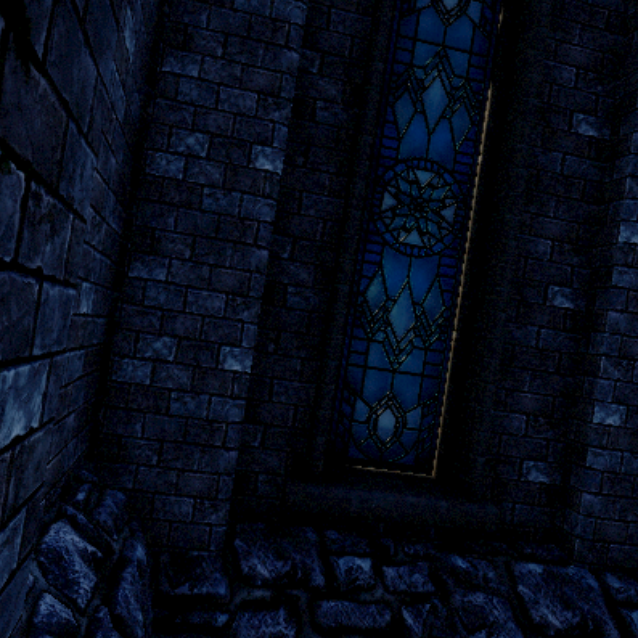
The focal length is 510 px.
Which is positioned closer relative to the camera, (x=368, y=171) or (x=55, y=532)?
(x=55, y=532)

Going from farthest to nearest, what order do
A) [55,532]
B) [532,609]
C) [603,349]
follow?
[603,349] → [532,609] → [55,532]

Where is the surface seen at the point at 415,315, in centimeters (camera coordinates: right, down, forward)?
(82, -3, 466)

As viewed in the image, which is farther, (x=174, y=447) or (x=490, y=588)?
(x=490, y=588)

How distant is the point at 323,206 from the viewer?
4161 mm

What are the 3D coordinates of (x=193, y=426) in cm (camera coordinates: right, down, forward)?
(-92, 78, 363)

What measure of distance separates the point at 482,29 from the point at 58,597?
5334 mm

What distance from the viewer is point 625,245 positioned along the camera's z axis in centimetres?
448

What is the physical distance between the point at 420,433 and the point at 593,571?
5.53ft

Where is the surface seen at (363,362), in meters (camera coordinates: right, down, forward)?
(0.37, 0.38, 4.54)

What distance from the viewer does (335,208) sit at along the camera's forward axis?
4.18 m

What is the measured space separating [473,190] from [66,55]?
4.26 meters

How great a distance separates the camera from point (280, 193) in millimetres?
4079

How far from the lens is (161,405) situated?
3576mm

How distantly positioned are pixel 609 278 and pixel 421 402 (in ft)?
6.03

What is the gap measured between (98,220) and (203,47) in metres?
1.68

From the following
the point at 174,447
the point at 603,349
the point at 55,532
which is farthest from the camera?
the point at 603,349

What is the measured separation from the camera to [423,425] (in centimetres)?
467

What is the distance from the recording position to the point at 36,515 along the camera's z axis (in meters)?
1.34

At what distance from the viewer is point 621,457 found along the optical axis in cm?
444

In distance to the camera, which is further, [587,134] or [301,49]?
[587,134]

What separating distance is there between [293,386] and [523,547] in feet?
7.76

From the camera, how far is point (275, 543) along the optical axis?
12.9ft
